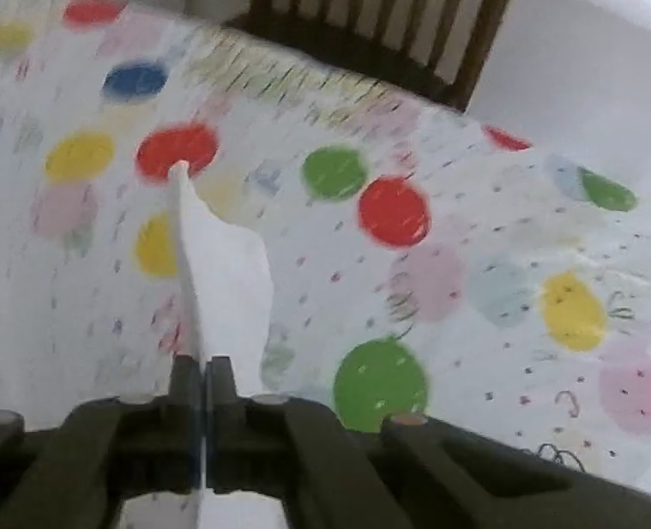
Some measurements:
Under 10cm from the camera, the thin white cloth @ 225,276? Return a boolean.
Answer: False
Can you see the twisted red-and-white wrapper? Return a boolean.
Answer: False
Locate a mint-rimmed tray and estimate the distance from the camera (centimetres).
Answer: Not visible.
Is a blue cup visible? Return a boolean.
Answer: False
